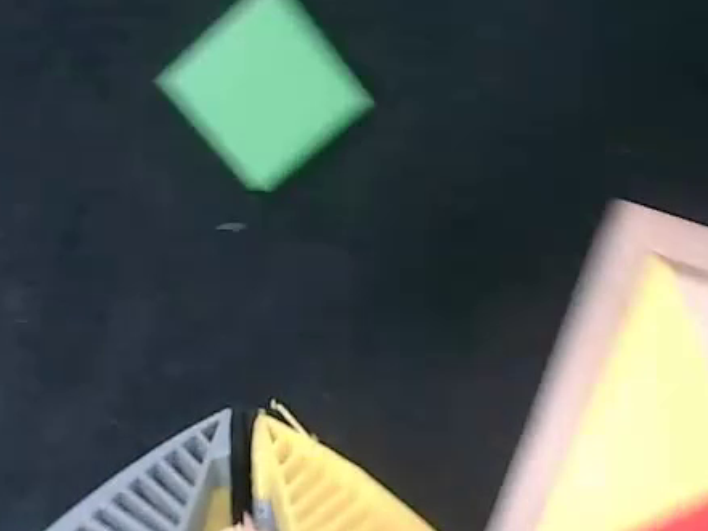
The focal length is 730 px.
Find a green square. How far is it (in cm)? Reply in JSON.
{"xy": [264, 89], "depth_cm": 17.4}
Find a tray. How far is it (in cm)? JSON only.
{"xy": [586, 364], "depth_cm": 19.5}
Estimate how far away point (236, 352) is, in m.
0.19
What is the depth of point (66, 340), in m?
0.19
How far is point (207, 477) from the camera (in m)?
0.11
